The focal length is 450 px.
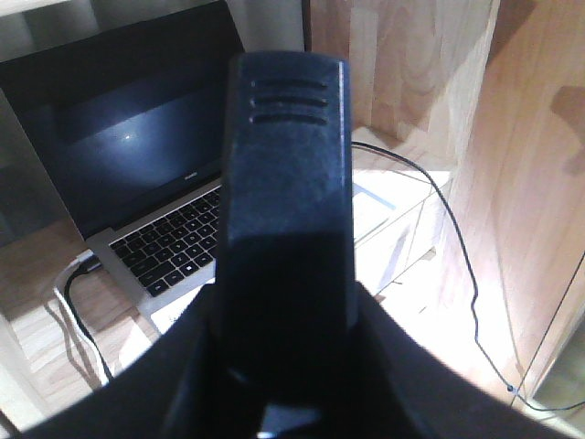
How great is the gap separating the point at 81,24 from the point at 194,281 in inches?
14.66

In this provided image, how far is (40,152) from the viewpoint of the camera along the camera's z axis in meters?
0.520

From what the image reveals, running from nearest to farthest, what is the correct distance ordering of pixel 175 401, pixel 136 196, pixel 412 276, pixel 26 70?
pixel 175 401, pixel 26 70, pixel 136 196, pixel 412 276

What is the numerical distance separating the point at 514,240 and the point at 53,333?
697 millimetres

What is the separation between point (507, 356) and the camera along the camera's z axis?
887mm

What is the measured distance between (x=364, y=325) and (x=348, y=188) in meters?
0.027

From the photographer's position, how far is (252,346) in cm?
8.2

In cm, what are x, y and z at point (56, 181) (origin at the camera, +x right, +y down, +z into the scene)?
(-26.1, -1.9, 53.2)

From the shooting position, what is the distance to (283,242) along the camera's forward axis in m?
0.088

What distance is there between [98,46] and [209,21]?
0.516 ft

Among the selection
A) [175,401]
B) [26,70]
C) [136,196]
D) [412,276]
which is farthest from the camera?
[412,276]

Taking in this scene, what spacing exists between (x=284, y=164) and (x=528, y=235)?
0.763 meters

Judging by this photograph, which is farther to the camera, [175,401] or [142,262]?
[142,262]

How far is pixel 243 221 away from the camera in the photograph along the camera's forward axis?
8.9cm

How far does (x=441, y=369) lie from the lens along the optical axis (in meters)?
0.073

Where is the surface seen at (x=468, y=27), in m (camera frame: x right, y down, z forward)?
(0.226, -0.202, 0.538)

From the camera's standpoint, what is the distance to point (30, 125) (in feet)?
1.680

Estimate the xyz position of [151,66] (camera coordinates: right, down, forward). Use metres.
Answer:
(-0.163, -0.169, 0.580)

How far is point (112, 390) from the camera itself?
0.067 metres

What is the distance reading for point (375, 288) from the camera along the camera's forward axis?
0.638 m

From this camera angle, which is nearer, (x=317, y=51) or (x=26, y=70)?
(x=26, y=70)

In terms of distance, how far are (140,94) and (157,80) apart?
30 millimetres

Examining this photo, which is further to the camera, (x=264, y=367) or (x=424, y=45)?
(x=424, y=45)
